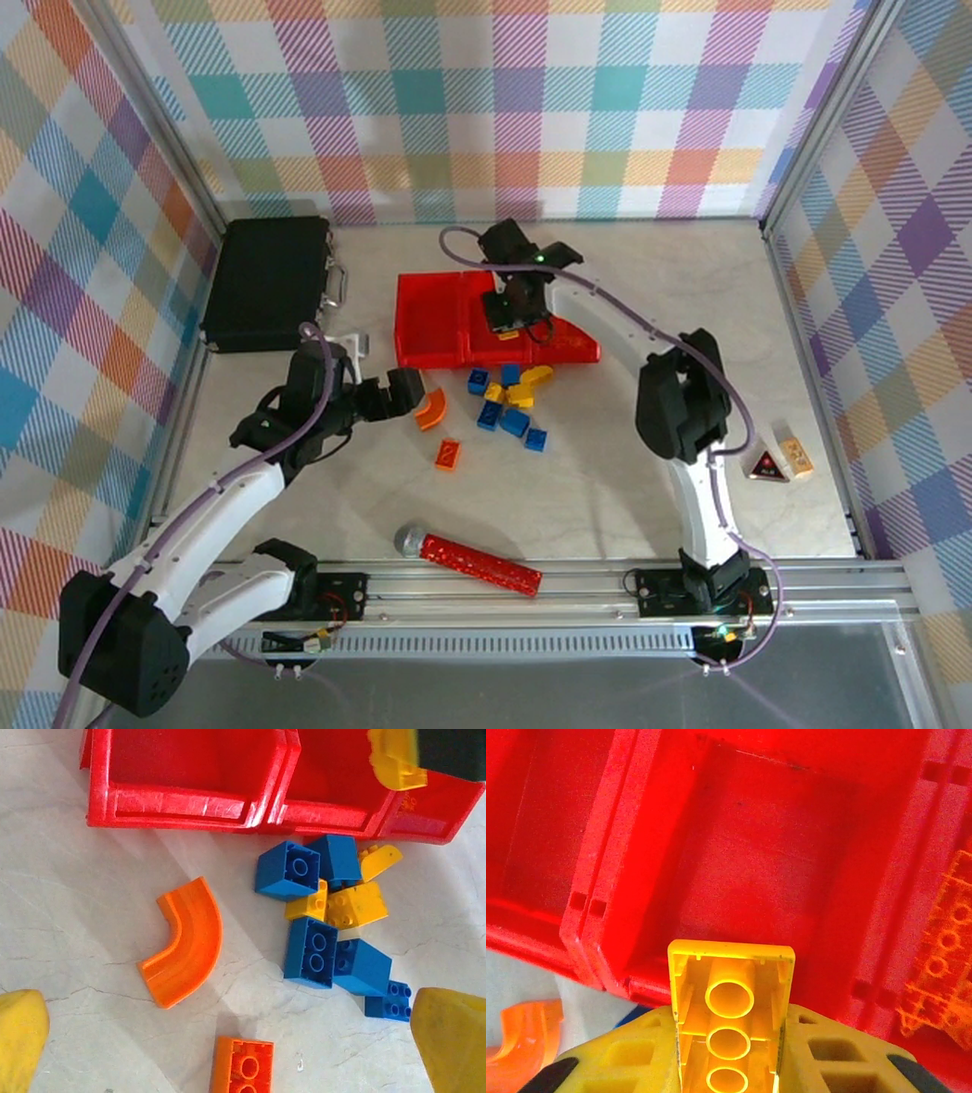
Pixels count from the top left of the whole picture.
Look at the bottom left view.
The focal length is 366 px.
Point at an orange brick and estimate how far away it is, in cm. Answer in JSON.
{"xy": [244, 1069], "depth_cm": 22.9}
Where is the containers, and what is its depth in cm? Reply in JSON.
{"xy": [185, 732], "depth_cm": 29.9}
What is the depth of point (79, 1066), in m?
0.203
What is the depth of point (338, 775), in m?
0.347
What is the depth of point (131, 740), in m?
0.274
